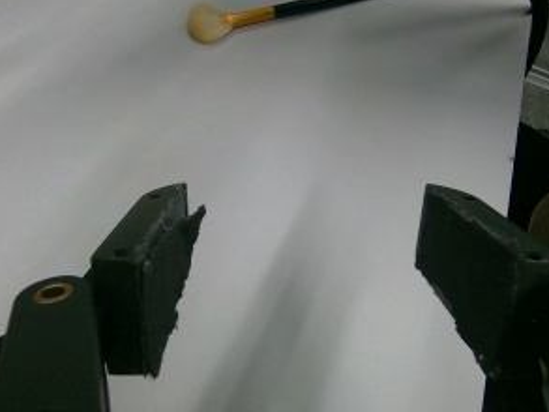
Operator: The small pale blob width? Give it in m. Number only.
Robot: 0.024
Operator: Need depth of the small pale blob from the camera. Give it in m. Number only.
Robot: 0.236
